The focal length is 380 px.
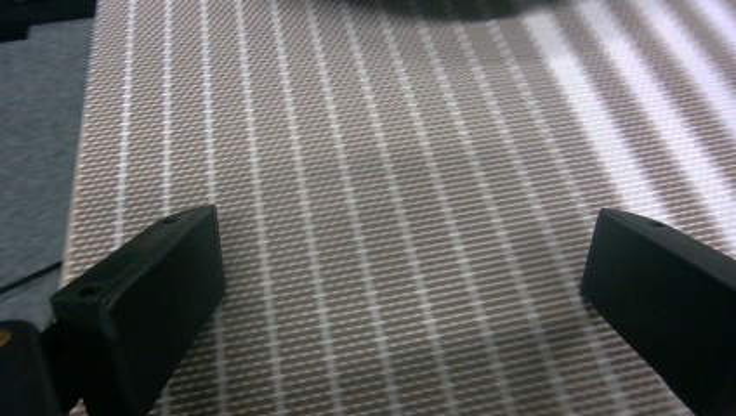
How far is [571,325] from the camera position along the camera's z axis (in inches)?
3.67

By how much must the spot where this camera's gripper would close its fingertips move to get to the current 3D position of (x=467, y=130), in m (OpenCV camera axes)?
(0.021, -0.032, 0.003)

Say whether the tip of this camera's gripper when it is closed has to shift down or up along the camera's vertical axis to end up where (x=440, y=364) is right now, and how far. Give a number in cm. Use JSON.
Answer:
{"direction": "down", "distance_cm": 3.0}

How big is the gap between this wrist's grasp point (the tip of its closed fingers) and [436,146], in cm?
2.9

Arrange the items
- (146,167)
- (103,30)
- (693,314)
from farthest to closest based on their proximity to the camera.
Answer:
(103,30) > (146,167) > (693,314)

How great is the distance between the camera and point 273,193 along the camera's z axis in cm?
10.7

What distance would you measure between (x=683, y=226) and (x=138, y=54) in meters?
0.179

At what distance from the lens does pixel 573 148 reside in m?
0.115

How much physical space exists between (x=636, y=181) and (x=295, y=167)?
3.95 inches

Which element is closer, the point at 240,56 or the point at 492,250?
the point at 492,250

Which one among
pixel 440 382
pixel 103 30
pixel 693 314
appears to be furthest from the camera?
pixel 103 30

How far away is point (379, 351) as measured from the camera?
0.295 feet

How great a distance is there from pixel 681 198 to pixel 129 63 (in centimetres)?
17.9

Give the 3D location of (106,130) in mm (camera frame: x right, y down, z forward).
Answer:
(-81, -24, 116)

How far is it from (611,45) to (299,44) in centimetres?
11.1

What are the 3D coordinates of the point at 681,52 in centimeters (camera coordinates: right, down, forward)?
(11.0, -5.5, 13.2)

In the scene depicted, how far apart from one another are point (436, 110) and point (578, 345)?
7.7 cm

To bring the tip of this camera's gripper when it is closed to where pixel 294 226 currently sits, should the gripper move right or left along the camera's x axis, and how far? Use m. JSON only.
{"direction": "left", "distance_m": 0.030}

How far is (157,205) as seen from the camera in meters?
0.105

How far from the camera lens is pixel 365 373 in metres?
0.088

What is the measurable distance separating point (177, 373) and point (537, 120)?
0.122 meters

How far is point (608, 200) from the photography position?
10.8 centimetres

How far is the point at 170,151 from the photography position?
0.113 m

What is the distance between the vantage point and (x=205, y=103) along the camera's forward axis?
120 mm

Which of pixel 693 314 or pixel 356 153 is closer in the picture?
pixel 693 314

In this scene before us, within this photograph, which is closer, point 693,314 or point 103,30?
point 693,314

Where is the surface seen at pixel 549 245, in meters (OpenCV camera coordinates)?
(0.049, 0.010, 0.102)
